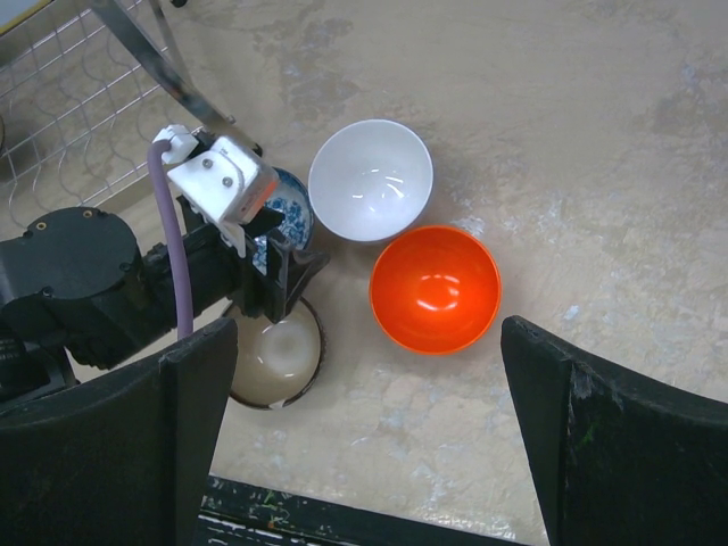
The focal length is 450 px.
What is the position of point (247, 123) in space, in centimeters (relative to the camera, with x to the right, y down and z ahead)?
(-14.7, -18.4, 52.6)

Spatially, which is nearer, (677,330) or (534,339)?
(534,339)

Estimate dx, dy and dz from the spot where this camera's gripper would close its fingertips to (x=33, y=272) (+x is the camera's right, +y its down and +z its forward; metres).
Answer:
(-0.165, -0.019, 0.067)

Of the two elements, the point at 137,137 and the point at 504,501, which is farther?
the point at 137,137

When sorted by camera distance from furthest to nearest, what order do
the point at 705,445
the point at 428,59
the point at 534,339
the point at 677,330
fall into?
the point at 428,59
the point at 677,330
the point at 534,339
the point at 705,445

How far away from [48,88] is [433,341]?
0.63m

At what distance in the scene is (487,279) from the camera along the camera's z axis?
1.266ft

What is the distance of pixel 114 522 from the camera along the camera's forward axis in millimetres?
82

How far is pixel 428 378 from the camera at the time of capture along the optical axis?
1.400 ft

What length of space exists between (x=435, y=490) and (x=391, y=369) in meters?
0.12

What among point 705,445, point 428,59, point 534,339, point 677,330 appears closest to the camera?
point 705,445

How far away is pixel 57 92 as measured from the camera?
606 millimetres

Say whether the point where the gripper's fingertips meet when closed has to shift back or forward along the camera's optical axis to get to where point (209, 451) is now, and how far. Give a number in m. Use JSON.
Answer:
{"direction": "back", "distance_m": 0.024}

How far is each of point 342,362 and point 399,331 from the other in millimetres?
82

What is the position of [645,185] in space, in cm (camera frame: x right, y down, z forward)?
(25.6, -8.7, 41.3)

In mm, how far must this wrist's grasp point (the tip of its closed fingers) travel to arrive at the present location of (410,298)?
276

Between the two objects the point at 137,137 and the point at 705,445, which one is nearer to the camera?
the point at 705,445

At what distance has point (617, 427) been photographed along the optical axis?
77mm

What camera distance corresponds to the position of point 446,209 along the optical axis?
452mm

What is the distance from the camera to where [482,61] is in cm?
47.2

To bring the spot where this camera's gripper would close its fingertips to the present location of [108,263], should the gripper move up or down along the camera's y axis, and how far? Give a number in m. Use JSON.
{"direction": "up", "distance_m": 0.024}

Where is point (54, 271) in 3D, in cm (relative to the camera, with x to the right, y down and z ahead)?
(-15.9, -0.4, 22.0)

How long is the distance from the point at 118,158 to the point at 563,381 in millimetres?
613

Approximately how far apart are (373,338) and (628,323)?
23.4 centimetres

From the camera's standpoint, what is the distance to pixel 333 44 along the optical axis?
518 mm

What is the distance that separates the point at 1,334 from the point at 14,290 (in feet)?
0.12

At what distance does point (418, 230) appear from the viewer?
1.300ft
